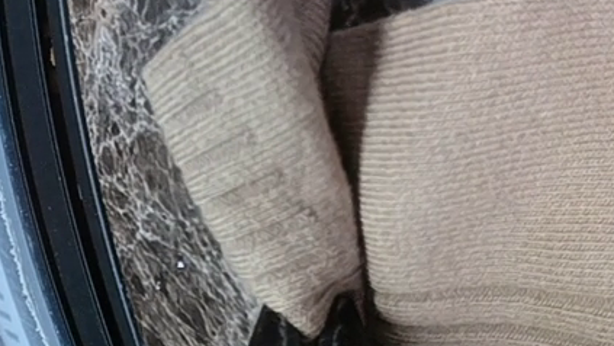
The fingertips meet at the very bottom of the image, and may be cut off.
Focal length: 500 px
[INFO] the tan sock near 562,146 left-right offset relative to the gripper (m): right: 0.032
